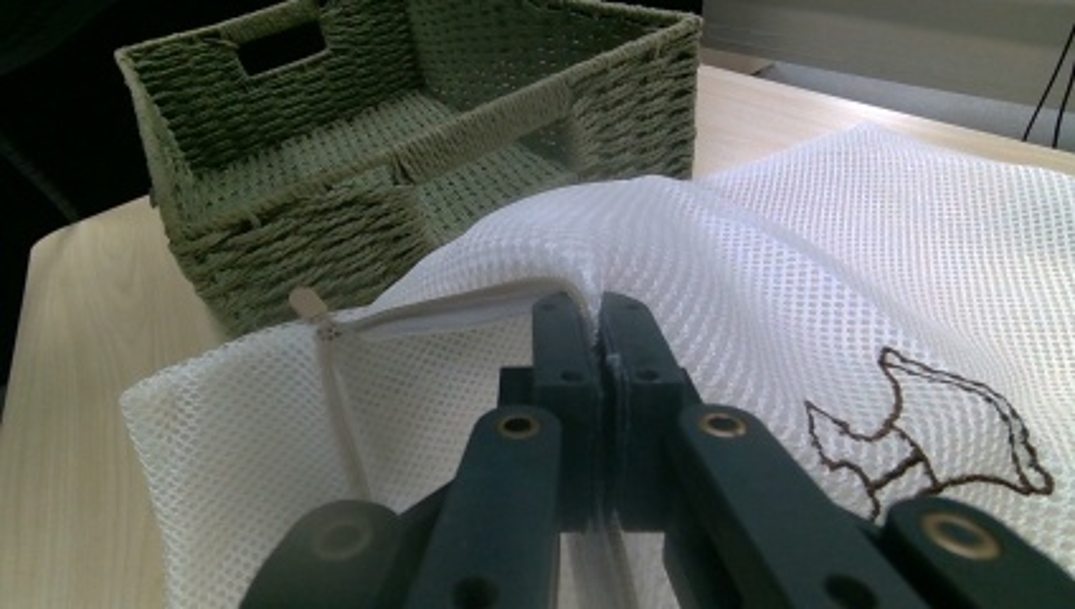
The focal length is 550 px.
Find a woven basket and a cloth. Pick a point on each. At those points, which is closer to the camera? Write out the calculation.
Woven basket: at (437, 130), depth ≈ 22.3 cm
Cloth: at (926, 234), depth ≈ 27.7 cm
Compare the depths: 22.3 < 27.7
Closer: woven basket
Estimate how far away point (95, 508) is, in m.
0.256
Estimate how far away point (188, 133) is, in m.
0.489
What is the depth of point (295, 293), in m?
0.220
